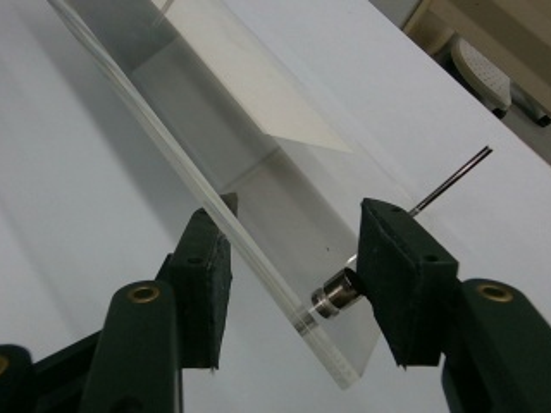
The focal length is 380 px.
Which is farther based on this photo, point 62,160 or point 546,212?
point 546,212

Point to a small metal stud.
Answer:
(331, 300)

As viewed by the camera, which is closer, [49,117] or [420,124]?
[49,117]

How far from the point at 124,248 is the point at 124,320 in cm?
15.1

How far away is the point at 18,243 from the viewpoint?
184 mm

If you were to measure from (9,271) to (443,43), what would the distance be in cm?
207.2

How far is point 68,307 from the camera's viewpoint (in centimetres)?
17.8

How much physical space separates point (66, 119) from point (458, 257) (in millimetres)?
290

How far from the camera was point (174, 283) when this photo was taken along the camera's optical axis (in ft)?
0.240

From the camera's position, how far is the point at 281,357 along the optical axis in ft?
0.694

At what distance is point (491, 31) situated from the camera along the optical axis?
125.3cm

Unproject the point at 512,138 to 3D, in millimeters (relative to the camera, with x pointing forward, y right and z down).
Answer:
(412, 257, -74)

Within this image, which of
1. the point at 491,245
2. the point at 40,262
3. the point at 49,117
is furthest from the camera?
the point at 491,245

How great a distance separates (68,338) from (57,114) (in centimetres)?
13.8

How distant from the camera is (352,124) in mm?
326

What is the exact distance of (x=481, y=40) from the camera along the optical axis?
128.5 cm

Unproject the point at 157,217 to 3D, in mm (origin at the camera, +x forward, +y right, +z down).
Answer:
(216, -69, 7)

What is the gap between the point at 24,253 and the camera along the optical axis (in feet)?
0.600
